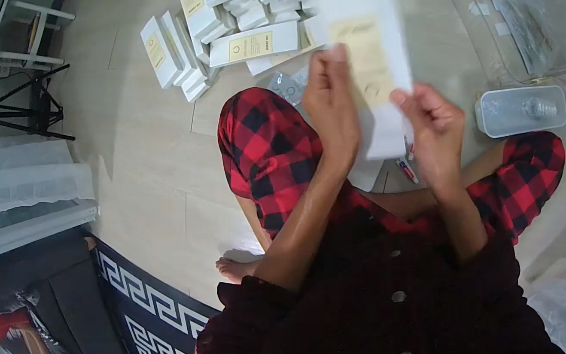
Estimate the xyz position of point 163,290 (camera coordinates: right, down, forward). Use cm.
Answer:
(-40.8, 36.8, 74.9)

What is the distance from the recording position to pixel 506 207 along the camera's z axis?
0.959ft

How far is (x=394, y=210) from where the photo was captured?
0.428 m

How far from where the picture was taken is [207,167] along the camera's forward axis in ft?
2.005

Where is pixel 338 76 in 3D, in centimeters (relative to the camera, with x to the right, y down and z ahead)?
(5.1, -9.5, 23.4)

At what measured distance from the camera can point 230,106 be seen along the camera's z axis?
0.461 metres

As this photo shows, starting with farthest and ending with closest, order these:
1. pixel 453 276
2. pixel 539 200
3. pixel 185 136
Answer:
pixel 185 136 → pixel 539 200 → pixel 453 276

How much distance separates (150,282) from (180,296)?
0.135 metres

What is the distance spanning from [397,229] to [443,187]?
0.168 m

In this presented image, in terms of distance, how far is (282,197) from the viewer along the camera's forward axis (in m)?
0.419

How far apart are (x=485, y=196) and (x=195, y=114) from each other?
620 millimetres

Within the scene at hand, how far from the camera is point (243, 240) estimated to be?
2.024ft

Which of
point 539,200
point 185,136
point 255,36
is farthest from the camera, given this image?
point 185,136

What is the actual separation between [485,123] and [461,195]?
0.751ft

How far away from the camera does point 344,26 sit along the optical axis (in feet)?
0.671

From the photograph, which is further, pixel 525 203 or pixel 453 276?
pixel 525 203

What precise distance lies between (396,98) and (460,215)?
0.143 meters

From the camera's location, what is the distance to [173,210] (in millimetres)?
670

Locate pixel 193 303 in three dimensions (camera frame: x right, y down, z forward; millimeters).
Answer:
(-291, 383, 714)

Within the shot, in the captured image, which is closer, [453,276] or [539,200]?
[453,276]

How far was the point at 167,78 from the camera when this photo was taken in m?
0.510

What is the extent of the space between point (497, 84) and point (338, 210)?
40.6 centimetres

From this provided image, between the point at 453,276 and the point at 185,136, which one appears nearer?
the point at 453,276
